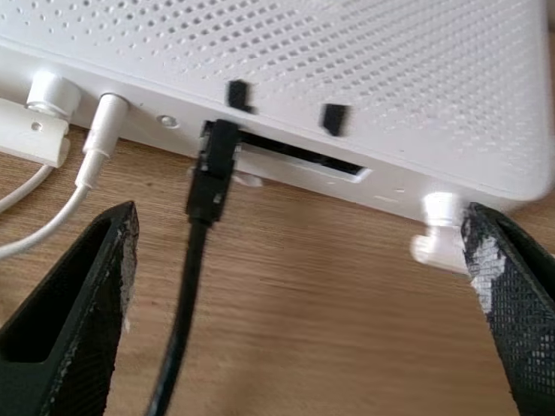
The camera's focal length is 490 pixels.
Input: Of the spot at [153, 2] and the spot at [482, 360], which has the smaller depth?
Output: the spot at [153, 2]
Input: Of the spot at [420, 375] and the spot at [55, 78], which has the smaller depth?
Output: the spot at [55, 78]
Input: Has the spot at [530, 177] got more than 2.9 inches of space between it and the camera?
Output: yes
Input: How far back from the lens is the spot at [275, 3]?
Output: 6.0 inches
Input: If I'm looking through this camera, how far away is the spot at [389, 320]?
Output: 6.6 inches
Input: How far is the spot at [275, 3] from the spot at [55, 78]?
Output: 2.7 inches
